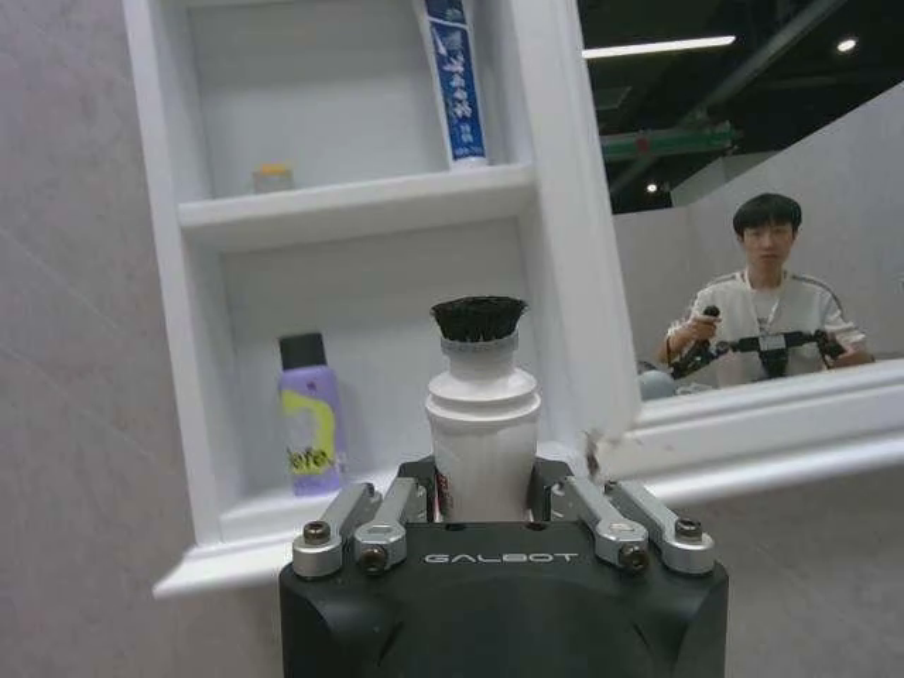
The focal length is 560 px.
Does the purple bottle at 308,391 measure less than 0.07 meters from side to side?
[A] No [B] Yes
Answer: B
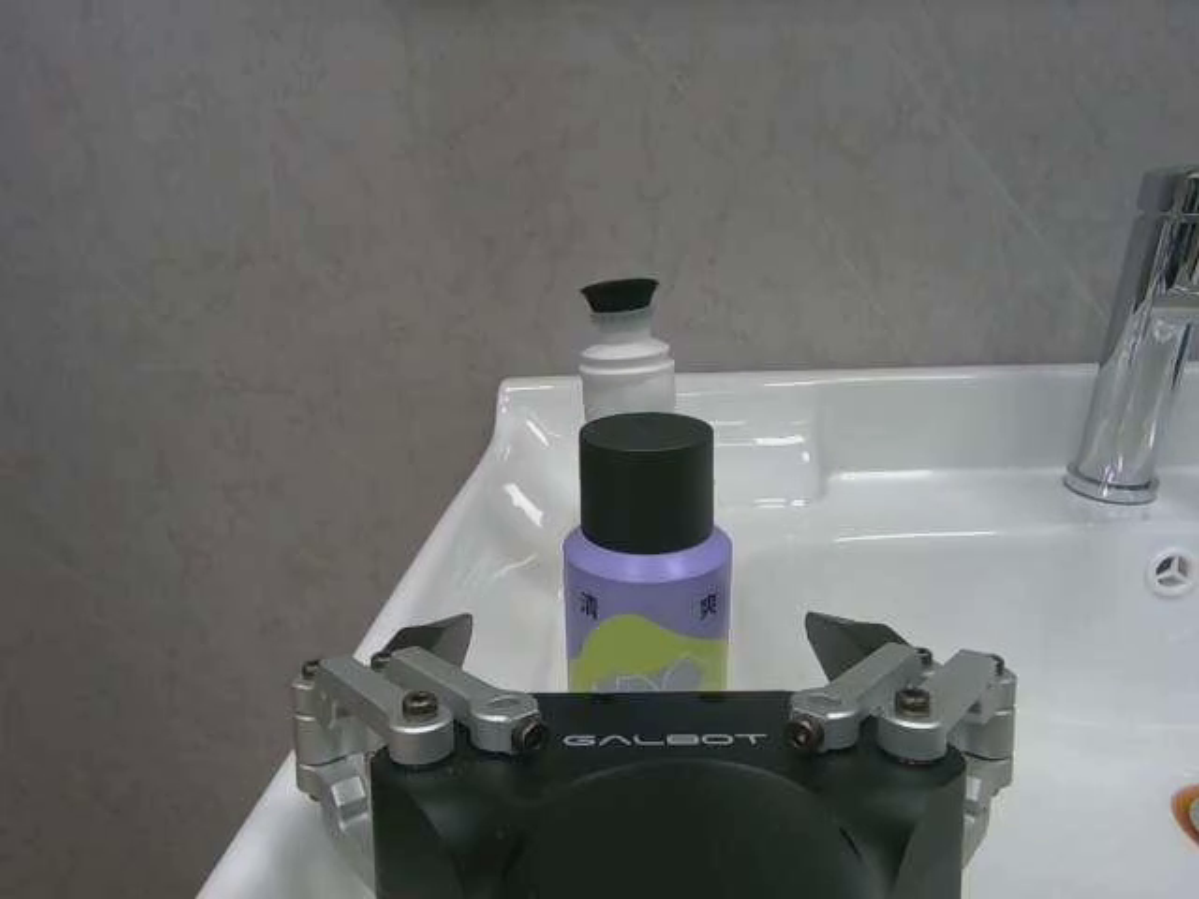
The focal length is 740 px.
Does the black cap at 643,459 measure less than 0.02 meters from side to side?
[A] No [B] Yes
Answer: A
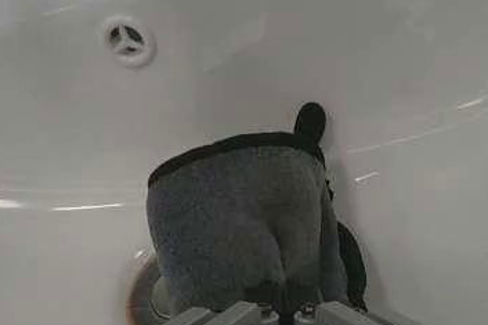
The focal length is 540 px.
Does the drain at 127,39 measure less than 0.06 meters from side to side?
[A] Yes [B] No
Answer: A
